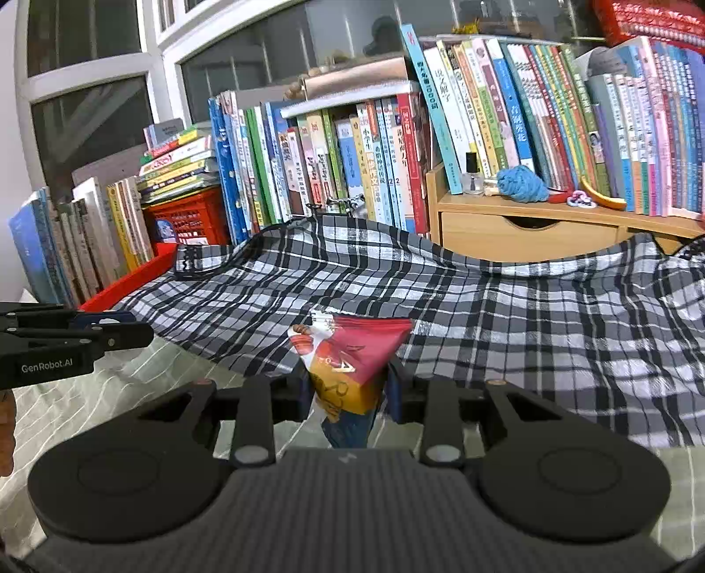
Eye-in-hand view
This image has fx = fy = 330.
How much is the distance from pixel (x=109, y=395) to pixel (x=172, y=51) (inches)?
About 36.2 in.
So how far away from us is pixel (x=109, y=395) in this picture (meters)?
About 0.266 m.
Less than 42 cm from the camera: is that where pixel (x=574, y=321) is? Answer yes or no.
Yes.
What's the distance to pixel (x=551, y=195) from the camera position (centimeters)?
About 34.7 cm.
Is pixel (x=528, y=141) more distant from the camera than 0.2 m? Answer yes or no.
Yes.
